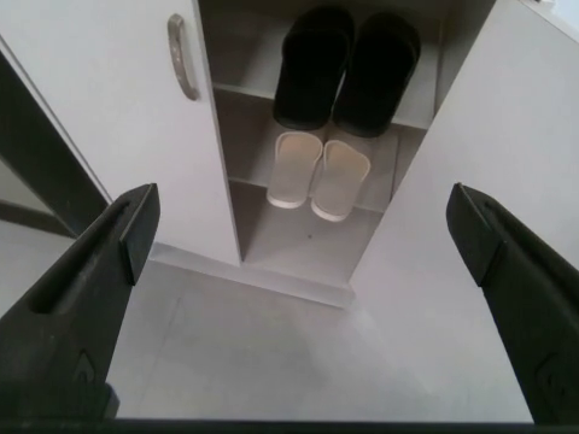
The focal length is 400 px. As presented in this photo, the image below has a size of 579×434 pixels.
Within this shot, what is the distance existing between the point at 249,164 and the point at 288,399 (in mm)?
581

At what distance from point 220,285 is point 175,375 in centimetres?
25.1

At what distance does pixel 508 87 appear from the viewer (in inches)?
13.89

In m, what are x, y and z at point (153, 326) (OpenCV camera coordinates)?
(-0.358, 0.287, 1.026)

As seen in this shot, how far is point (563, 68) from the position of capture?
304mm

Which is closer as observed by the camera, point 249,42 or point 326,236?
point 249,42

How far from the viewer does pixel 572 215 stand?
1.176 feet

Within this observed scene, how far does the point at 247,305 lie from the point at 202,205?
0.426 metres

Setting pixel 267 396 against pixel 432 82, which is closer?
pixel 432 82

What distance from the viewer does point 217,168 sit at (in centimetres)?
60.3

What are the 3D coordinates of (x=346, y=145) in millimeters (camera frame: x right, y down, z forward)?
(109, -139, 769)

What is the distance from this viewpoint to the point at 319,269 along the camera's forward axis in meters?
0.944

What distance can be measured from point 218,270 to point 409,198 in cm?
65.1

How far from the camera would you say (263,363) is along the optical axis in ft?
3.260

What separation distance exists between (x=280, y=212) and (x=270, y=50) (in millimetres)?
466

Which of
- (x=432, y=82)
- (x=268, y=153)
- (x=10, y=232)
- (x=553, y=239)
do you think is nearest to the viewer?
(x=553, y=239)

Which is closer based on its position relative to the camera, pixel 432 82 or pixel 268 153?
pixel 432 82

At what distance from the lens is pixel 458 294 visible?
58.2cm

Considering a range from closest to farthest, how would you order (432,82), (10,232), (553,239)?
(553,239)
(432,82)
(10,232)

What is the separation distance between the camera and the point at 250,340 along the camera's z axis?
1.017 m

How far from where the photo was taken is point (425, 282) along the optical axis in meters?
0.646

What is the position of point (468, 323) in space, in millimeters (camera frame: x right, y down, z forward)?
(270, 162, 607)

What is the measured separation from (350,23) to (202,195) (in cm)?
36.6
